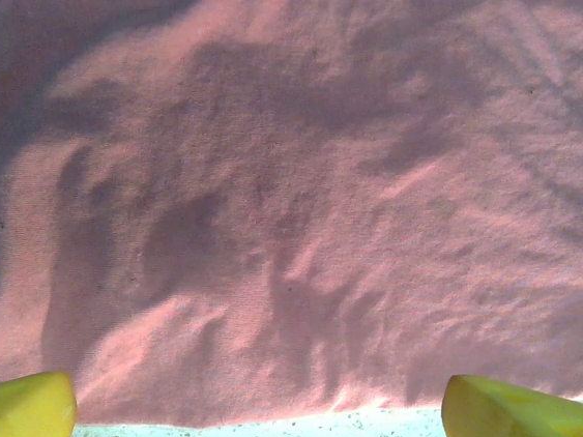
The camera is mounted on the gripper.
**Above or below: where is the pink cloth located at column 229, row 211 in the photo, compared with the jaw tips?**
above

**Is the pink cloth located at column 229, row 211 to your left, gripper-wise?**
yes

